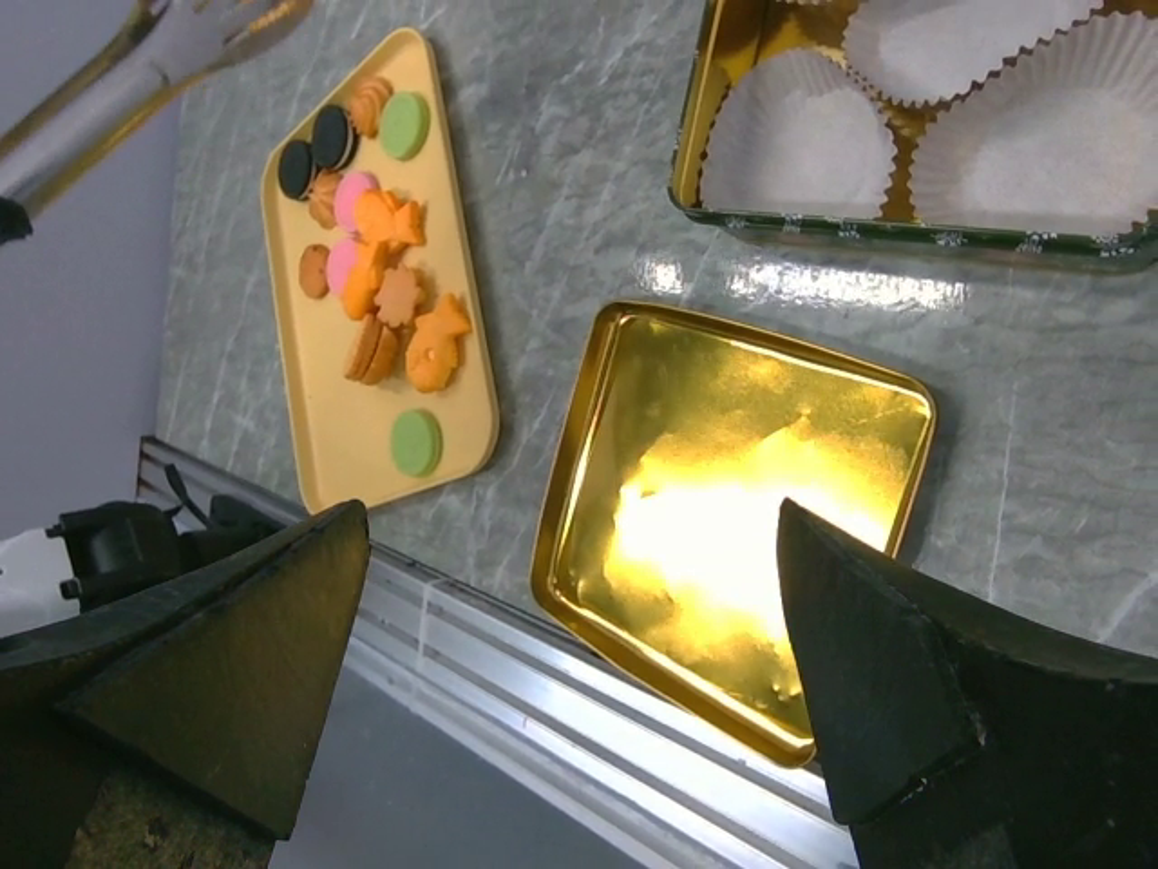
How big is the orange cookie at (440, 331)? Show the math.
Actual size ≈ 6.1 cm
Edge pixels: (419, 389), (453, 297)
Size in the image = √((453 - 419)² + (389 - 297)²) = 98 px
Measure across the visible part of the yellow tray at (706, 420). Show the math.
Actual size ≈ 17.9 cm
Edge pixels: (664, 694), (778, 335)
Size in the image = √((778 - 664)² + (694 - 335)²) = 377 px
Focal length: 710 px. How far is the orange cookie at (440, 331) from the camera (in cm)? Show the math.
Depth = focal length × actual size / size in the image = 710 × 6.1 / 98 = 44.2 cm
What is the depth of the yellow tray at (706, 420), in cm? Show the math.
Depth = focal length × actual size / size in the image = 710 × 17.9 / 377 = 33.7 cm
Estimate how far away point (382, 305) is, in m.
0.48
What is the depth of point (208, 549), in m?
0.55
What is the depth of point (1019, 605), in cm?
26.3
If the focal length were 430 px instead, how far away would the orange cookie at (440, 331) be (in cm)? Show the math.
Depth = focal length × actual size / size in the image = 430 × 6.1 / 98 = 26.8 cm
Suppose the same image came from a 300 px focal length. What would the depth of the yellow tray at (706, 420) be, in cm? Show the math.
Depth = focal length × actual size / size in the image = 300 × 17.9 / 377 = 14.2 cm
